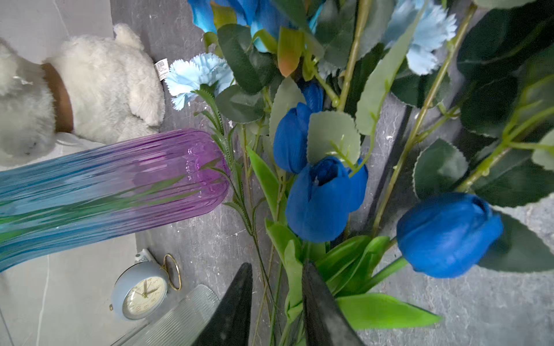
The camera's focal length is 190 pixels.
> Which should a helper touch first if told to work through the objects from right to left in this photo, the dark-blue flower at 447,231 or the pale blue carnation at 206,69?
the dark-blue flower
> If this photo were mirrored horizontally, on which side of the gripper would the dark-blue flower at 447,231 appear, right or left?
left
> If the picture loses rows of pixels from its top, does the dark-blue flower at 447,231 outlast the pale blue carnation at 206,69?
yes
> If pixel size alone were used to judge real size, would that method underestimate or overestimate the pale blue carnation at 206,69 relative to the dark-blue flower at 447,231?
underestimate
